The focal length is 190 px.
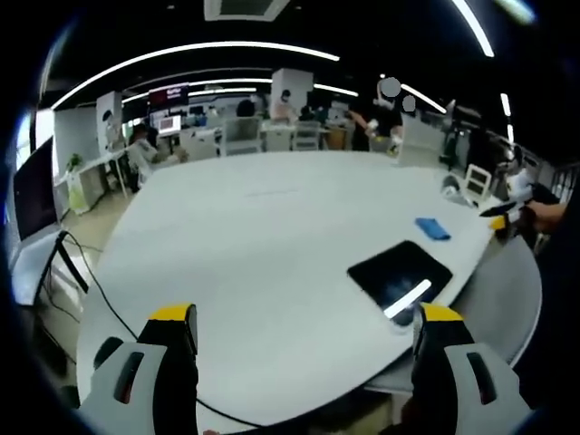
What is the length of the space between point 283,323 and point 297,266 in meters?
0.124

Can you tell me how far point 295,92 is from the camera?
13.061 feet

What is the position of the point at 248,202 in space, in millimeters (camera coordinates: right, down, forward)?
(-156, -56, 580)

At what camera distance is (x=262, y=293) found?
1.001 ft

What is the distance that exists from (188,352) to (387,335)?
0.281 metres

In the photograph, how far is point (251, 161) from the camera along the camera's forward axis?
1.008 m

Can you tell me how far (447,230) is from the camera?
50.4 cm

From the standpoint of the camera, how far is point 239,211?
20.91 inches

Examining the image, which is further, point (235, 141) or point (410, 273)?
point (235, 141)

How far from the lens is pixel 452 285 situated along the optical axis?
0.309 m

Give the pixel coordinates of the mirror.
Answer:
[400,274]

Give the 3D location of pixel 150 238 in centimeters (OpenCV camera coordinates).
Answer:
(-38.8, 4.7, 39.2)

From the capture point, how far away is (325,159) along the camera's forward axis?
1134 millimetres

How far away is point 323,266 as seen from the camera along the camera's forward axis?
1.203ft

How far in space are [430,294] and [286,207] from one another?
17.47 inches

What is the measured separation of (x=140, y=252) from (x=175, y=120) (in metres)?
2.796

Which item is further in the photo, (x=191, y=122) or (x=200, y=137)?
(x=191, y=122)

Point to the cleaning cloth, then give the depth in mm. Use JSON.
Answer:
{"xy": [433, 228], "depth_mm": 489}

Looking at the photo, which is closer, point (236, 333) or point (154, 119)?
point (236, 333)
